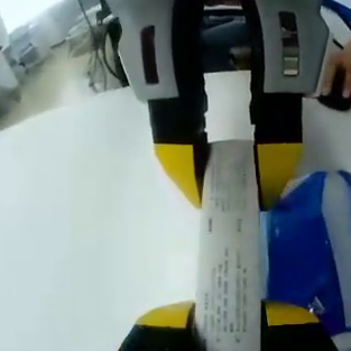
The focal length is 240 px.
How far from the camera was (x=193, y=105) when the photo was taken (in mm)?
107

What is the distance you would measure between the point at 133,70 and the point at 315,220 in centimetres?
13.4

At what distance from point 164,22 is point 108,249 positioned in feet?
0.619

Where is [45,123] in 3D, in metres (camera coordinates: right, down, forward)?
(-0.246, -0.098, 0.386)

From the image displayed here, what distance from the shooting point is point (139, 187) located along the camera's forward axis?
243mm

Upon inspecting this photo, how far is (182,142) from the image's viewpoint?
4.40 inches

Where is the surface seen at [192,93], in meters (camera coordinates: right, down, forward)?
(0.007, -0.038, 0.106)

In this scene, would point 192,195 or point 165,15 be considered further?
point 192,195

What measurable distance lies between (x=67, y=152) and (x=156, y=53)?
263 millimetres

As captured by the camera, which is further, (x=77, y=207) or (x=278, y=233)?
(x=77, y=207)

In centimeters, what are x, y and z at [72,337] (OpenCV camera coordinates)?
(-10.4, 13.8, 16.4)

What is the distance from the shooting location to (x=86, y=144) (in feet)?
1.022

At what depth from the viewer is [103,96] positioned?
1.253 ft

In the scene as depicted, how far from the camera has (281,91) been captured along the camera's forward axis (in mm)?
85

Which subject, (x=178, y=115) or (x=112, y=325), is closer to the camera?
(x=178, y=115)

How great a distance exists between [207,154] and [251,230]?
4.8cm

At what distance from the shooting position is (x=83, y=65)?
252.7 centimetres

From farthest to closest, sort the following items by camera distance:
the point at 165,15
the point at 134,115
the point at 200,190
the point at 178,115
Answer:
the point at 134,115 > the point at 200,190 > the point at 178,115 > the point at 165,15

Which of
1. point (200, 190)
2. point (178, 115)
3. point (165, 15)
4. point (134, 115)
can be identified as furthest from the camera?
point (134, 115)

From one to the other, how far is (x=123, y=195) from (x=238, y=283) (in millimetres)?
173

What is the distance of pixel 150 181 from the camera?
0.805 ft

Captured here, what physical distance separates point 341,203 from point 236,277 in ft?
0.310

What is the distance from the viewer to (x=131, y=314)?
0.168m
